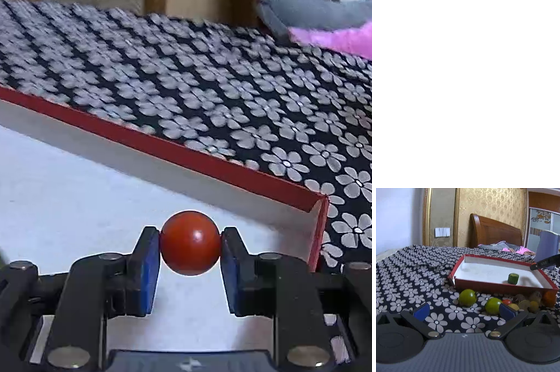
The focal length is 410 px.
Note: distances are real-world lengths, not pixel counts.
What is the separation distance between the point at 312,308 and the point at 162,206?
18.5 centimetres

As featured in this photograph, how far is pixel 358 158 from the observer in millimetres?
323

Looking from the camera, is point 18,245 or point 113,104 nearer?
point 18,245

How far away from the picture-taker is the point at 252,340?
191 millimetres

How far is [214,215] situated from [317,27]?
87.2 cm

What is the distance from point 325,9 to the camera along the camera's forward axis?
976 millimetres

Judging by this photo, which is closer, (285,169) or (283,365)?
(283,365)

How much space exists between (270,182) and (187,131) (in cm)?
11.9

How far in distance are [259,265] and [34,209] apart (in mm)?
184

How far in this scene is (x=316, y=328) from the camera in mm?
67

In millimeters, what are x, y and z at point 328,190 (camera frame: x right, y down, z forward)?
(105, 5, 288)

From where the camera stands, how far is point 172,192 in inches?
10.35

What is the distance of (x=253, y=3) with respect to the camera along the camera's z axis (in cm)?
103.4

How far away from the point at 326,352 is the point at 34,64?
43.0cm

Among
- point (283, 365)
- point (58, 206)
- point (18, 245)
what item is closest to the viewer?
point (283, 365)

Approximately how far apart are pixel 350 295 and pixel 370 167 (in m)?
0.264

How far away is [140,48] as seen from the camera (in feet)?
1.481

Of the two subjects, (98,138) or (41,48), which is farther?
(41,48)

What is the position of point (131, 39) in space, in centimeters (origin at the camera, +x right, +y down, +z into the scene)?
(-6.8, -17.9, 47.6)

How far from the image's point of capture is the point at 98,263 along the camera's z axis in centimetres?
9.4

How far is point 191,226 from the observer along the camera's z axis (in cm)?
13.1

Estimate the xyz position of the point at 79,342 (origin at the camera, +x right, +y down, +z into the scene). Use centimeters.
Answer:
(-1.8, 2.6, 6.3)

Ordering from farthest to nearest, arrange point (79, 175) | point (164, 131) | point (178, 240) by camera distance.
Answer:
point (164, 131)
point (79, 175)
point (178, 240)
